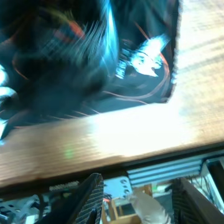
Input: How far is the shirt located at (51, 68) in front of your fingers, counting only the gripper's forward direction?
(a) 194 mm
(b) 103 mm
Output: b
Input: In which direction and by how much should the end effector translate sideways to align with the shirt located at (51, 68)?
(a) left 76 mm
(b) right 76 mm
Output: a
